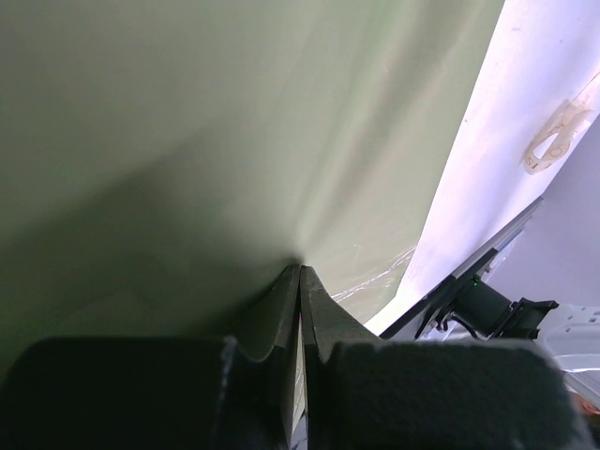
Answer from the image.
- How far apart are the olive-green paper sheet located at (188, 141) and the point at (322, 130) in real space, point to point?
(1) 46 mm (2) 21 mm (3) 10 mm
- 1
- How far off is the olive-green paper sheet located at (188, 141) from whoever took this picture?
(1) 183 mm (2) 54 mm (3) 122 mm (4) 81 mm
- 4
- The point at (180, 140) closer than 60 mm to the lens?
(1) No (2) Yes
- 1
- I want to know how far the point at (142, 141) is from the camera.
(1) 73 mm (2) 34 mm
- 1
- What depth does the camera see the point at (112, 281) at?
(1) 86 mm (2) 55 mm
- 1
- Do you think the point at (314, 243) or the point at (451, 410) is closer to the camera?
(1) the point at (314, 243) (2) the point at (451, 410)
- 2
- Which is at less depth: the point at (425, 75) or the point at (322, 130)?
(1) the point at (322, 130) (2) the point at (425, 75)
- 1
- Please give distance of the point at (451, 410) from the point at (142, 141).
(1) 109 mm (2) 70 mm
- 2
